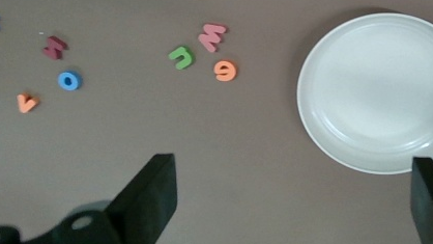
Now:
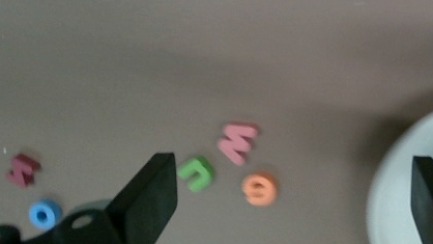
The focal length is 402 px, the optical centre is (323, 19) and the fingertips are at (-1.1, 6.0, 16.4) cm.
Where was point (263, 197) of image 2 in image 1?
[227, 75]
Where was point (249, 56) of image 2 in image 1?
out of view
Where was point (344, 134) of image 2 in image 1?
[285, 36]
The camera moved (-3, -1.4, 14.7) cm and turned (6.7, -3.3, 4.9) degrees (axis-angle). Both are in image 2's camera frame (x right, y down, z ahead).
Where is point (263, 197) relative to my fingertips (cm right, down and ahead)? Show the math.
In image 1: (227, 75)
Lens distortion: small
Corrected for the turn = (227, 75) rotated by (-6.7, 3.3, -4.9) degrees = (256, 130)
Parallax in y = 130 - 197 = -67 px
Pixels from centre = 130 - 19 = 111 px
Depth = (focal length · move down - pixels from centre · move ahead) / parallax = (402 · (-1.4) - 111 · 14.7) / (-67) = (-562.8 - 1631.7) / (-67) = -2194.5 / (-67) = 32.8 cm
Right of the camera = (x - centre x) · depth / focal length = (263 - 323) · 32.8 / 402 = -4.9 cm
Down from the camera = (y - centre y) · depth / focal length = (197 - 19) · 32.8 / 402 = 14.5 cm
From the fingertips = (right, down, depth) - fingertips = (-4.9, 14.5, 32.8) - (-1.1, 6.0, 16.4) = (-3.8, 8.5, 16.4) cm
Between the fingers? no
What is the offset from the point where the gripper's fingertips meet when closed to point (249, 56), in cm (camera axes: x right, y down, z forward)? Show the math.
In image 1: out of view, so can't triangulate
Depth ≈ 31.5 cm
Right of the camera = (x - centre x) · depth / focal length = (249 - 323) · 31.5 / 402 = -5.8 cm
Down from the camera = (y - centre y) · depth / focal length = (56 - 19) · 31.5 / 402 = 2.9 cm
From the fingertips = (right, down, depth) - fingertips = (-5.8, 2.9, 31.5) - (-1.1, 6.0, 16.4) = (-4.7, -3.1, 15.1) cm
Between the fingers? no
